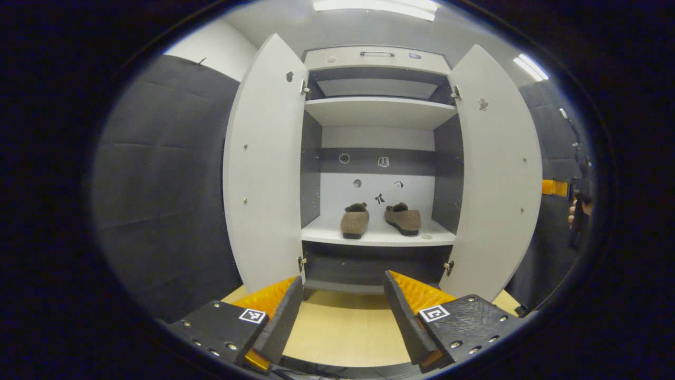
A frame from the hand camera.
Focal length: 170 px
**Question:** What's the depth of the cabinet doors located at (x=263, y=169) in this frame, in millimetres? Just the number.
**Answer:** 323

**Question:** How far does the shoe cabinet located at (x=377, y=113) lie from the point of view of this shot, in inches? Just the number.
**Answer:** 22.1

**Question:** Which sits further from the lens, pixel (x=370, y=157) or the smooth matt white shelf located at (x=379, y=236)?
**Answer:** pixel (x=370, y=157)

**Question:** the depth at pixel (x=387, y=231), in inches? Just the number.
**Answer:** 22.4

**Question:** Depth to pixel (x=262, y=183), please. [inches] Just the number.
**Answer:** 12.7

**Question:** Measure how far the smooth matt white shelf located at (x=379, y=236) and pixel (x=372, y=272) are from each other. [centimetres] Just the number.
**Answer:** 28.1

